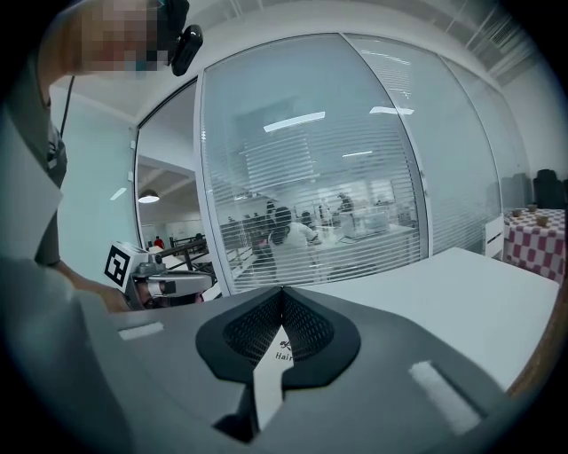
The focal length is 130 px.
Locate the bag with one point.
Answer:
(277, 351)

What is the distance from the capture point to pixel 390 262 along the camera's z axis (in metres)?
0.514

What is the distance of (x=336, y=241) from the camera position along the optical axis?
21.92 inches

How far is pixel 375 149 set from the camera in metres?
0.493

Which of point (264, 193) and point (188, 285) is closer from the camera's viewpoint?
point (188, 285)

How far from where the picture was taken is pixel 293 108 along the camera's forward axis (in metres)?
0.537

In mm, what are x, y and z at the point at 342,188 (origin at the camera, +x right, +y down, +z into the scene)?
(245, -153, 539)

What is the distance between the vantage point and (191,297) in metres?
0.178

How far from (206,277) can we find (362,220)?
58.4 cm

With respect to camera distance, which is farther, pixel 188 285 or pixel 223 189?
pixel 223 189

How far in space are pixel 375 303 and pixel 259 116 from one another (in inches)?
36.43

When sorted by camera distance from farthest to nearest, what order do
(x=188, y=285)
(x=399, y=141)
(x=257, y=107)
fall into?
(x=257, y=107), (x=399, y=141), (x=188, y=285)

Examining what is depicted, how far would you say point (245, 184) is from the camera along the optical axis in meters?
0.600

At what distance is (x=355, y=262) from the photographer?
54.5cm

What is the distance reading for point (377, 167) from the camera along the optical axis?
0.500 metres

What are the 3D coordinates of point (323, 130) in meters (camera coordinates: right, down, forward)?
(0.176, -0.426, 0.528)

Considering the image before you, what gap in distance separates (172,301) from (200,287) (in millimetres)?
59

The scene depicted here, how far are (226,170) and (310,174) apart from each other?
40.2 centimetres
